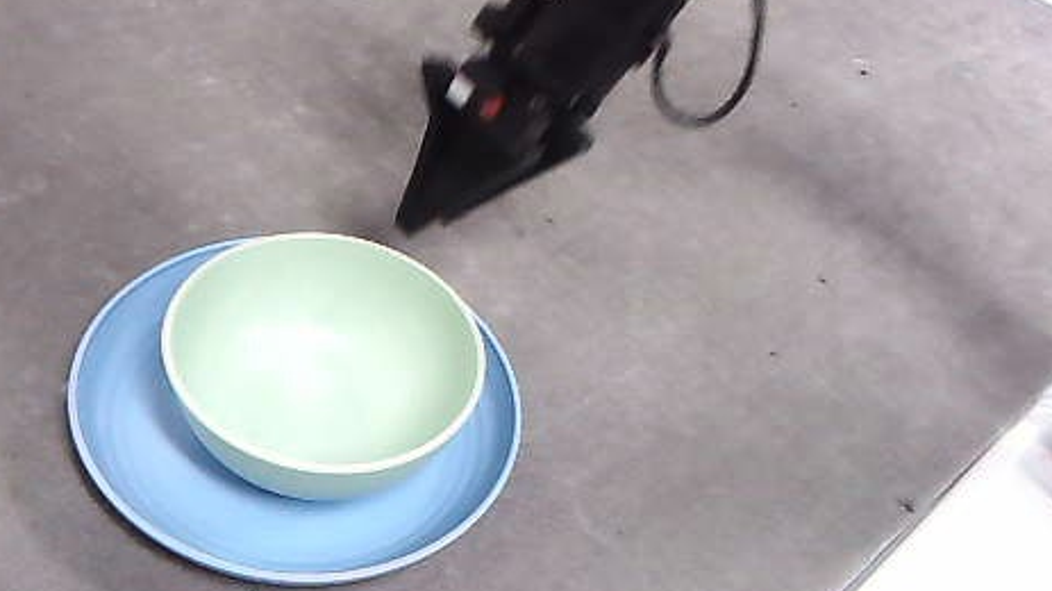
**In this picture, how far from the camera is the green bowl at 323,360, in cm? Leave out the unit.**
49.3

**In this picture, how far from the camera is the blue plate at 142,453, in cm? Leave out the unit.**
44.3

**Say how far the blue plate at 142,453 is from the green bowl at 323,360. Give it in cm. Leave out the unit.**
9.8

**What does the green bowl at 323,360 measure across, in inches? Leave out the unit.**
5.3

